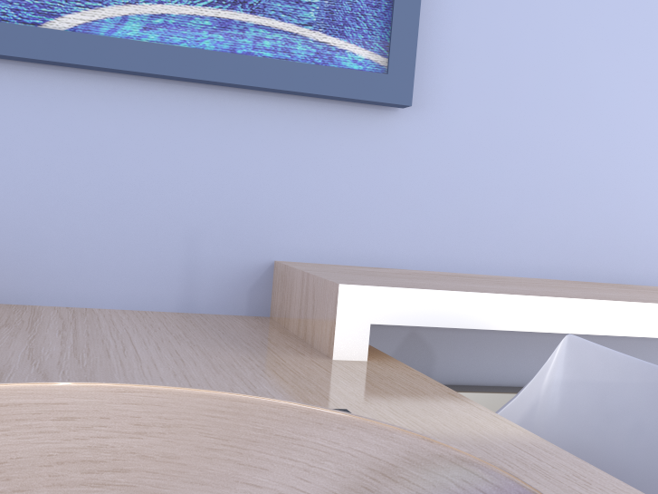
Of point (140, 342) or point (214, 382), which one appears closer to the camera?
point (214, 382)

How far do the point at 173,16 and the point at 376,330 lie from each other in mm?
795

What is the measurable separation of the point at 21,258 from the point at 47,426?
42.5 inches

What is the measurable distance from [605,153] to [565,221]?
0.19 metres

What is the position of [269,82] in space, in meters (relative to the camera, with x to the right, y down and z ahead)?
(-0.12, -0.33, 1.62)

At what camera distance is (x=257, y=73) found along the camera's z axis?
161cm

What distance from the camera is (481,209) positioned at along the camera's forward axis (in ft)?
6.09

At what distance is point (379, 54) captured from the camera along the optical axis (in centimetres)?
169

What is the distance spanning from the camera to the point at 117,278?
1.63 m

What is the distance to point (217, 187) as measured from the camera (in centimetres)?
168

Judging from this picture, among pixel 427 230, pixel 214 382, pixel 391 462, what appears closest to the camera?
pixel 391 462

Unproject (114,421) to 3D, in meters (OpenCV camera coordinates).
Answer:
(-0.16, 0.13, 0.60)

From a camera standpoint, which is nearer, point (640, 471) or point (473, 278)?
point (640, 471)

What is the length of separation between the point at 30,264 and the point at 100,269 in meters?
0.14

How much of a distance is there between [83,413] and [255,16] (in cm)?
117

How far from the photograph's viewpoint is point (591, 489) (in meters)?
0.75

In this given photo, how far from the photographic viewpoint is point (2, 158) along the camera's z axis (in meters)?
1.55

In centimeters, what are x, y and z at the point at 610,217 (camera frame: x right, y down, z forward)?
(68, -7, 196)

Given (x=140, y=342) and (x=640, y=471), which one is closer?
(x=640, y=471)

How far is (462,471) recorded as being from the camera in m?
0.52

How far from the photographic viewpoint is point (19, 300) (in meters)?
1.58

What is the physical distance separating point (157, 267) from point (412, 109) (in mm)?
660

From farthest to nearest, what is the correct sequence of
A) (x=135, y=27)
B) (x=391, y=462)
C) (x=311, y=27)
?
(x=311, y=27)
(x=135, y=27)
(x=391, y=462)
